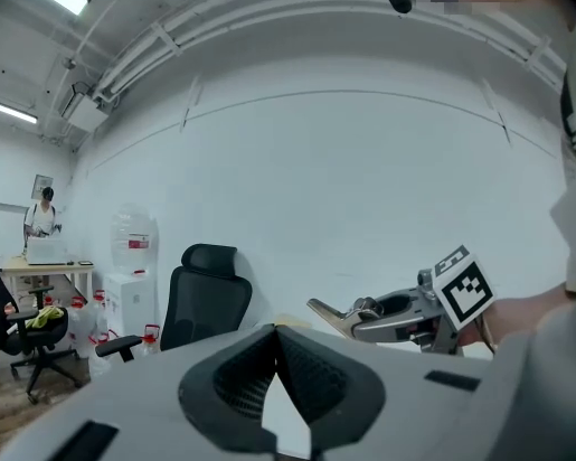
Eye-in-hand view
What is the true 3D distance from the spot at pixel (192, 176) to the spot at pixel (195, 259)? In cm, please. About 60.5 centimeters.
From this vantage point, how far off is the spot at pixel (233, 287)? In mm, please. I'd estimate 795 millimeters.
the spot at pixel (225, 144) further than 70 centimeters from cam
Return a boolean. True
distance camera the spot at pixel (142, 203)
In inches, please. I'd estimate 47.1 inches.
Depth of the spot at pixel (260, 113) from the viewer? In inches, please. It's roughly 38.9 inches from the lens.
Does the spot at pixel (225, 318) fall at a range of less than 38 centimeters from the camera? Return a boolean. False
